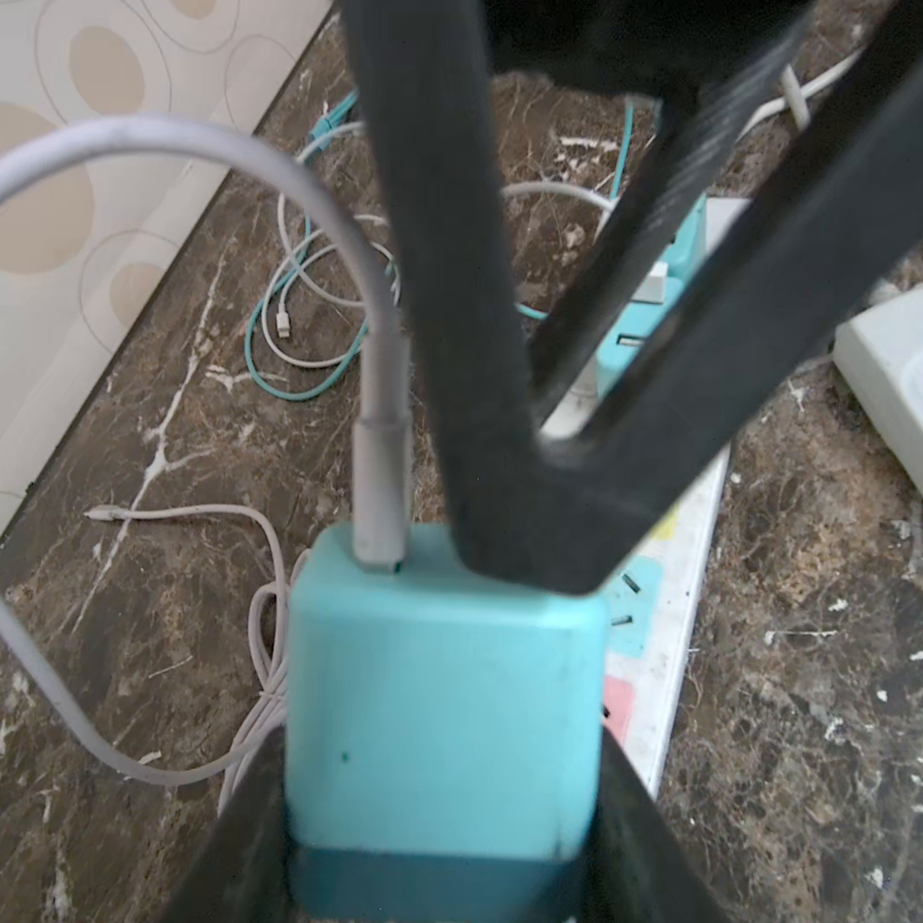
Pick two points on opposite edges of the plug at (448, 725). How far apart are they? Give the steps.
Real size ≈ 3.9 cm
Edge pixels: (285, 721), (602, 729)
Size in pixels = sqrt((602 - 285)^2 + (729 - 721)^2) = 317 px
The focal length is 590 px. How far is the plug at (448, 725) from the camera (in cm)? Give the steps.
Distance from the camera = focal length * real size / size in pixels = 590 * 3.9 / 317 = 7.3 cm
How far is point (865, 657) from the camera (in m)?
0.21
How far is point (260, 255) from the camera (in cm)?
43.3
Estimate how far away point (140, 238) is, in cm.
48.4
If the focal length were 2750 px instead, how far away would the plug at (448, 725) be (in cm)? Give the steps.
Distance from the camera = focal length * real size / size in pixels = 2750 * 3.9 / 317 = 33.8 cm
